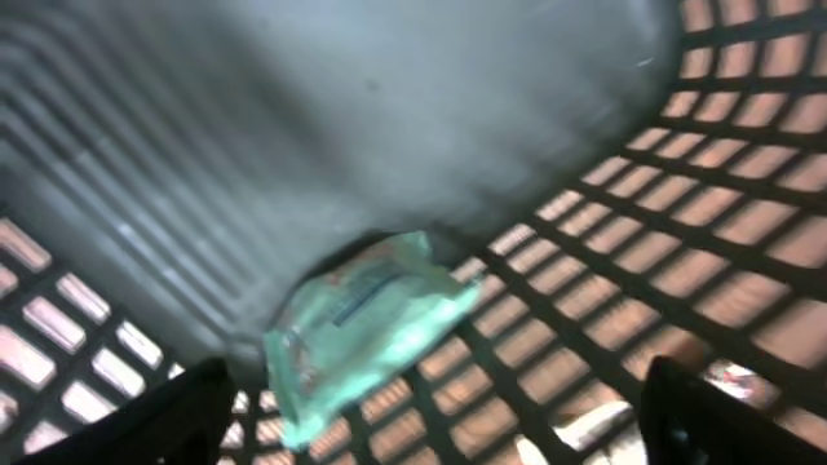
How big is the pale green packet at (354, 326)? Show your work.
Physical size ≈ 10.9 cm
Edges: (273, 390), (433, 265)
Size in pixels = √((433 - 273)² + (390 - 265)²) = 203 px
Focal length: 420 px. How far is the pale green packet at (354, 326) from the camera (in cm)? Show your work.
Distance from the camera = focal length · physical size / size in pixels = 420 · 10.9 / 203 = 22.6 cm
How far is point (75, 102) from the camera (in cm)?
19.8
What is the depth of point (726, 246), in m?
0.177
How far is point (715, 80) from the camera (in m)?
0.241
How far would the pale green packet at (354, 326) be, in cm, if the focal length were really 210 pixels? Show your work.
Distance from the camera = focal length · physical size / size in pixels = 210 · 10.9 / 203 = 11.3 cm
